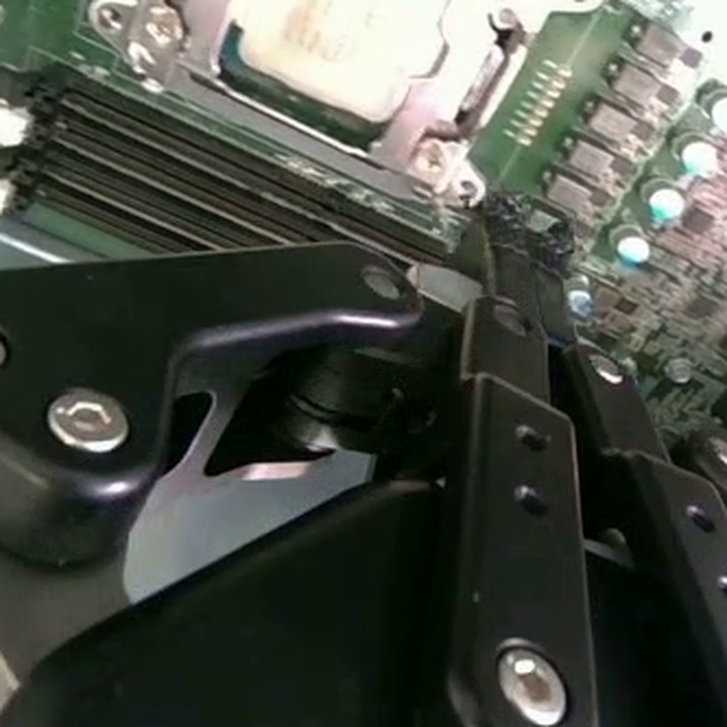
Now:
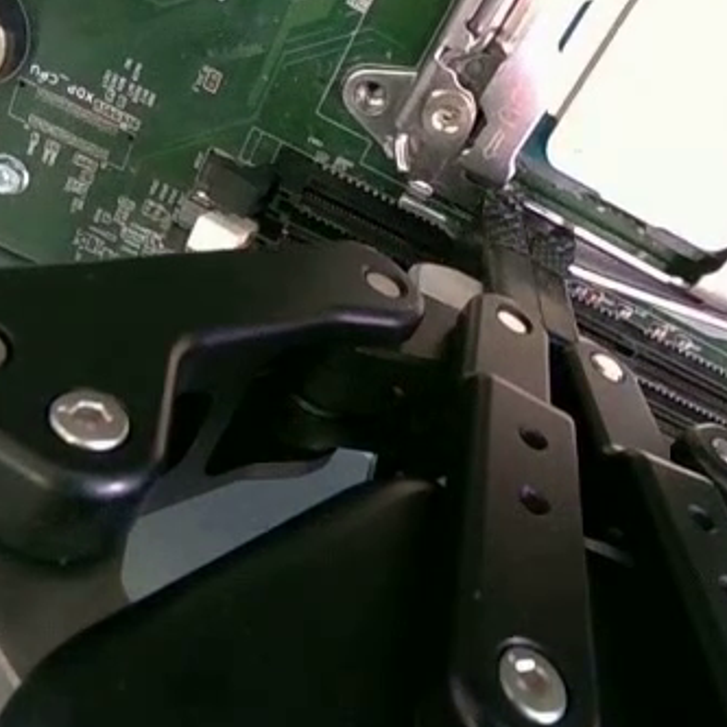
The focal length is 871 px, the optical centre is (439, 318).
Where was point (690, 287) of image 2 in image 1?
[368, 154]
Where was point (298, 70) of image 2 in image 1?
[55, 2]
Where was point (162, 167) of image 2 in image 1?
out of view
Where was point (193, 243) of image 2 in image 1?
out of view
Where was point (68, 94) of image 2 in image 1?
out of view
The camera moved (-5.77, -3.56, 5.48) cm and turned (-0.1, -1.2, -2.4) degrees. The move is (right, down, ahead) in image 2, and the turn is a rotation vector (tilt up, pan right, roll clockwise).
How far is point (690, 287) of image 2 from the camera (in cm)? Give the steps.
Same point in image 1: (368, 154)
Lens distortion: small
Without the rotation = (368, 154) rotated by (0.1, 1.2, 2.4) degrees = (393, 150)
Disparity in x = 393 - 690 = -297 px
Pixels from centre = 393 - 439 = -46 px
Depth = (focal length * move right - pixels from centre * move ahead) / disparity = (871 * (-5.77) - (-46) * 5.48) / (-297) = (-5025.67 - (-252.08)) / (-297) = -4773.59 / (-297) = 16.1 cm
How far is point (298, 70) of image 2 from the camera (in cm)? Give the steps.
Same point in image 1: (55, 2)
Lens distortion: small
Without the rotation = (55, 2) rotated by (0.1, 1.2, 2.4) degrees = (90, -12)
Disparity in x = 90 - 298 = -208 px
Pixels from centre = 90 - 439 = -349 px
Depth = (focal length * move right - pixels from centre * move ahead) / disparity = (871 * (-5.77) - (-349) * 5.48) / (-208) = (-5025.67 - (-1912.52)) / (-208) = -3113.15 / (-208) = 15.0 cm
